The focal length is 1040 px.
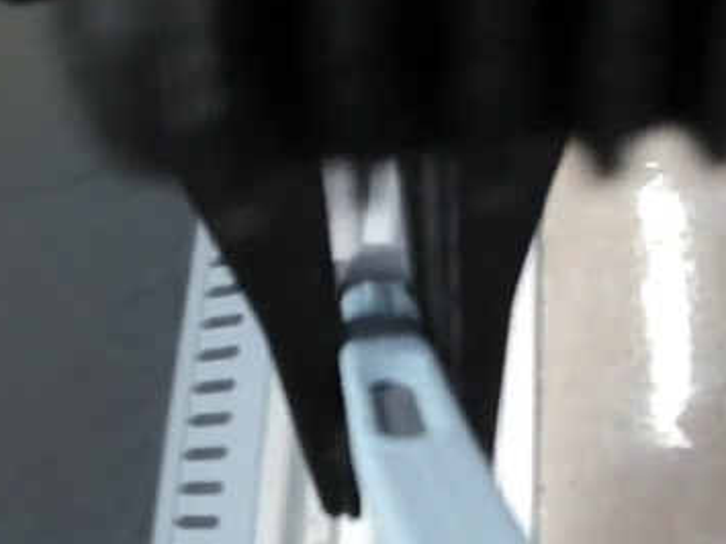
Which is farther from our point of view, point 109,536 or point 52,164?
point 52,164

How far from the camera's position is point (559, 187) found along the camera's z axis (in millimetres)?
290

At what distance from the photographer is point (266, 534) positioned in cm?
30.0

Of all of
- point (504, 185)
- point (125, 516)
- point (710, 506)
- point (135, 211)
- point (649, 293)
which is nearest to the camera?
point (504, 185)

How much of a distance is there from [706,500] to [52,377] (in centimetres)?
24.1

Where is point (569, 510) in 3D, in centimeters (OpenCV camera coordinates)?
(5.1, 6.0, 25.4)

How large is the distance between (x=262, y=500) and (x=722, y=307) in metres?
0.143

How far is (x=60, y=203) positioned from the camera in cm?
41.3

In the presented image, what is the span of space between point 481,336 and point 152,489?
22.7 centimetres

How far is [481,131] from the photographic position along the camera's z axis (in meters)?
0.039

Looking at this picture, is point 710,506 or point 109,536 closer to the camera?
point 710,506

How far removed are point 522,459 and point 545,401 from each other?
0.63 inches

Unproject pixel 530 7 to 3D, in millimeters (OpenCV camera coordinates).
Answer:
(6, -10, 37)

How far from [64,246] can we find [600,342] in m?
0.225

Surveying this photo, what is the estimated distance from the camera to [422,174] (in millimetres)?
125

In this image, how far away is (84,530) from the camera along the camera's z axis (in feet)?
1.118

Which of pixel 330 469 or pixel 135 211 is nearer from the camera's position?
pixel 330 469

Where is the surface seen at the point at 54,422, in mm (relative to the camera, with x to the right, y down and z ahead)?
(-111, 54, 368)

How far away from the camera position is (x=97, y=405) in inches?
14.10

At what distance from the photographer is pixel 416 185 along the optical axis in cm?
12.6

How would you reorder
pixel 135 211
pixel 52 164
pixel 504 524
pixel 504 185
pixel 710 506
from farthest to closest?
1. pixel 52 164
2. pixel 135 211
3. pixel 710 506
4. pixel 504 185
5. pixel 504 524

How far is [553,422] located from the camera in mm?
265

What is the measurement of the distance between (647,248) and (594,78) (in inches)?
9.43
